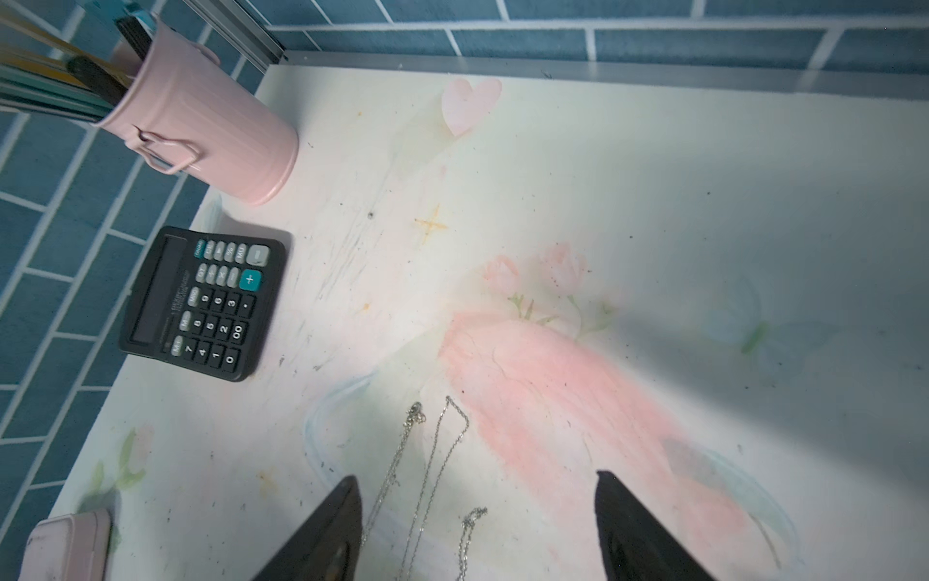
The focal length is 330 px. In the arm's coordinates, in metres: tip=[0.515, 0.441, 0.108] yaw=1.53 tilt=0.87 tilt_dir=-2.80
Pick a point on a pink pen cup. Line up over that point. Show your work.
Pink pen cup: pixel (195, 124)
Going straight down, the gripper lands at: (538, 457)
Offset right in the image ≈ -0.235 m
Offset up in the image ≈ 0.218 m
Image right, in the arm's axes = (cos(yaw), sin(yaw)) = (cos(1.53), sin(1.53)) = (0.041, 0.999)
Image up, in the arm's axes = (-sin(yaw), cos(yaw)) = (-0.999, 0.041)
Move = offset right · image right + offset up · image up = -0.235 · (0.041, 0.999) + 0.218 · (-0.999, 0.041) = (-0.227, -0.226) m
New position = tip + move = (0.515, 0.441) + (-0.227, -0.226) = (0.288, 0.215) m
Length of the move = √((-0.227)² + (-0.226)²) = 0.320 m
Lined up before the move (within 0.02 m)? 0.320 ≥ 0.02, so no
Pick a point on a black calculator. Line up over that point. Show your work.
Black calculator: pixel (208, 281)
Going straight down, the gripper lands at: (538, 457)
Offset right in the image ≈ -0.289 m
Offset up in the image ≈ 0.125 m
Image right, in the arm's axes = (cos(yaw), sin(yaw)) = (cos(1.53), sin(1.53)) = (0.041, 0.999)
Image up, in the arm's axes = (-sin(yaw), cos(yaw)) = (-0.999, 0.041)
Move = offset right · image right + offset up · image up = -0.289 · (0.041, 0.999) + 0.125 · (-0.999, 0.041) = (-0.137, -0.284) m
New position = tip + move = (0.515, 0.441) + (-0.137, -0.284) = (0.378, 0.157) m
Length of the move = √((-0.137)² + (-0.284)²) = 0.315 m
Lined up before the move (within 0.02 m)? 0.315 ≥ 0.02, so no
